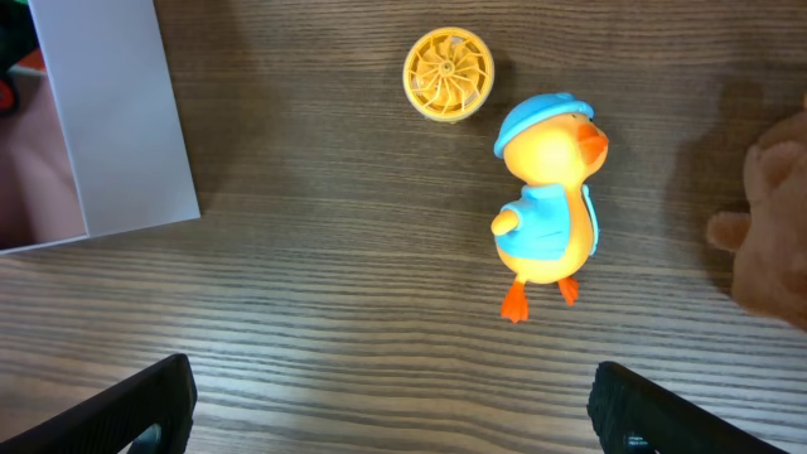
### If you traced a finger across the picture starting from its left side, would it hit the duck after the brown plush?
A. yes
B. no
B

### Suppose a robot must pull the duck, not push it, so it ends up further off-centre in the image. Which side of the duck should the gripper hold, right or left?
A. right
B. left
A

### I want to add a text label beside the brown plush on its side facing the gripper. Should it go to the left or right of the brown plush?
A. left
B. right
A

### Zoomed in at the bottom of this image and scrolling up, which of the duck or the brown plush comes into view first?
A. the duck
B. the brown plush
B

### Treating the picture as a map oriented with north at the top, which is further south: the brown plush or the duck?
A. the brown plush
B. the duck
A

